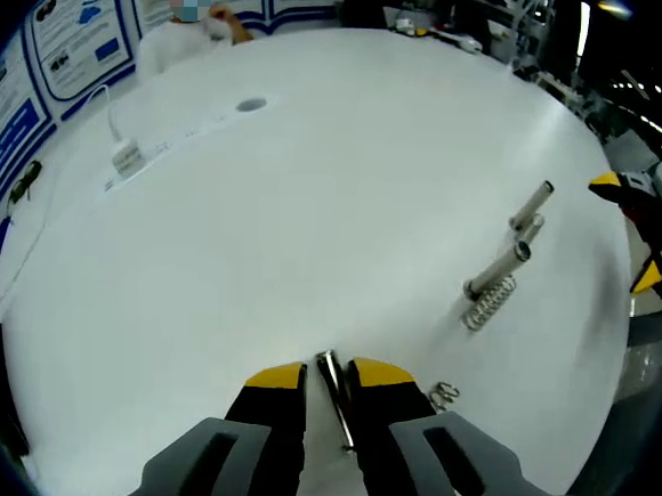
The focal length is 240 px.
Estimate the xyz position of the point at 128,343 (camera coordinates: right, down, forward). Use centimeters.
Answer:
(-14.2, 6.8, 11.6)

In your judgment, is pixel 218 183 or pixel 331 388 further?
pixel 218 183

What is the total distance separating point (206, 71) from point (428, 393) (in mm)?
657

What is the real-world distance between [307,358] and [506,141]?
37.5cm

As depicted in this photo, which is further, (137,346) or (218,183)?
(218,183)

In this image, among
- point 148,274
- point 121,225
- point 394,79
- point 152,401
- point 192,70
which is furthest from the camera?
point 192,70

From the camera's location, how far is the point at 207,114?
260 millimetres

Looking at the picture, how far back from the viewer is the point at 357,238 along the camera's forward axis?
16.5cm

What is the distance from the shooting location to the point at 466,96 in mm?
341

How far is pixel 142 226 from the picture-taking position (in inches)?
6.51

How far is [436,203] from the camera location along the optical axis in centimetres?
18.6

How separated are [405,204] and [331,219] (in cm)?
6.1

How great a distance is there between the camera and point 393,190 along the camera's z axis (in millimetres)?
190

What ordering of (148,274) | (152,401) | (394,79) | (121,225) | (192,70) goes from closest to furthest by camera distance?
1. (152,401)
2. (148,274)
3. (121,225)
4. (394,79)
5. (192,70)

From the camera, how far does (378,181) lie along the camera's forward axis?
195mm

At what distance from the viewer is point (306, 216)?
173mm

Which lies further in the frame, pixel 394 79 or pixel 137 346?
pixel 394 79

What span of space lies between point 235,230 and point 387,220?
11.1 cm

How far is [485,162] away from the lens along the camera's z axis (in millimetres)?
226

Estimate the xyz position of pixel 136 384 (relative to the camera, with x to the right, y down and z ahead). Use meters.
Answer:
(-0.129, 0.092, 0.102)

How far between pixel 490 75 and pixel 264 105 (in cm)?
78.4

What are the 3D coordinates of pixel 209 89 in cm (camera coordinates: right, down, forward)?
(-20.8, -27.6, 31.4)

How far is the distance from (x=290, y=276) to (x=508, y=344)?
16.0cm
